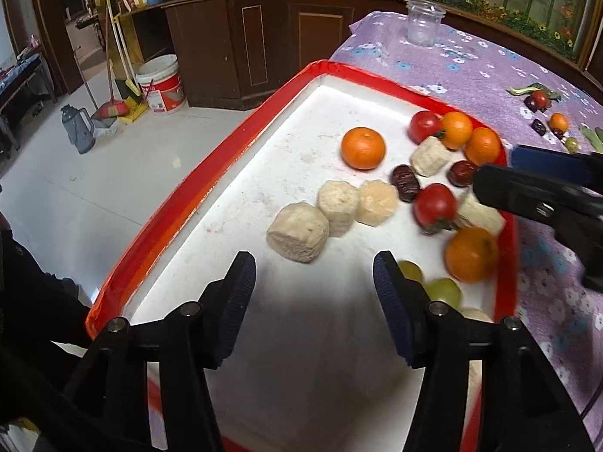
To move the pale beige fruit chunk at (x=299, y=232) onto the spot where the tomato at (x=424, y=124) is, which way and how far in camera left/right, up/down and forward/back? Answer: right by 4.0 inches, up by 3.0 inches and forward by 2.8 inches
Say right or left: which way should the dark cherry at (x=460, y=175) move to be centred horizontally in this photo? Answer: left
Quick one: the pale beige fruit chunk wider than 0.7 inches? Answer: yes
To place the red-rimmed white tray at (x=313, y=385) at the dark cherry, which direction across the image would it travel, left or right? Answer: right
